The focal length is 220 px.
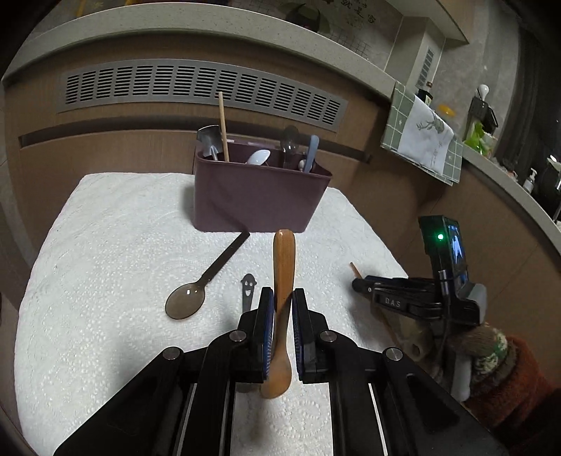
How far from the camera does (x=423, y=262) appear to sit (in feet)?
2.518

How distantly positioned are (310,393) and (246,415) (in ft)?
0.207

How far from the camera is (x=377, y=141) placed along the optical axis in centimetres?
48.8

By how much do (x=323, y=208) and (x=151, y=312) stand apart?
0.362 meters

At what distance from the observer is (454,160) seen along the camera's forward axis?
56.0 cm

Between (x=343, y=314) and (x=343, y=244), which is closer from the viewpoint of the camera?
(x=343, y=314)

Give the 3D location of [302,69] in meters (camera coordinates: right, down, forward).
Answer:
(0.040, -0.315, 0.315)

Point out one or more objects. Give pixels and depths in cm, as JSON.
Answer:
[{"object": "white cloth", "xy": [105, 246], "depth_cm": 20.3}, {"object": "brown spoon", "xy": [196, 291], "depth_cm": 20.0}, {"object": "maroon caddy", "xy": [259, 196], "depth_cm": 27.2}]

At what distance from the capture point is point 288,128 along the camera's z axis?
0.987 feet

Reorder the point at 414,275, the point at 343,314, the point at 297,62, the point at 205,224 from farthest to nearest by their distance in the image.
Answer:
the point at 414,275 → the point at 297,62 → the point at 205,224 → the point at 343,314

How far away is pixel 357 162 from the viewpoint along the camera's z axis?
1.687 feet

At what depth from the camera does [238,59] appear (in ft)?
0.886

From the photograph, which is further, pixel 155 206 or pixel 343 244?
pixel 343 244

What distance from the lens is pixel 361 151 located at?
1.616ft

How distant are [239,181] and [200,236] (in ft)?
0.298

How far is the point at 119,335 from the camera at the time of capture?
0.467ft

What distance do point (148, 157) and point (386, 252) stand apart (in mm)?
488

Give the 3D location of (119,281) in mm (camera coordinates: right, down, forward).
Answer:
(-174, 47, 182)
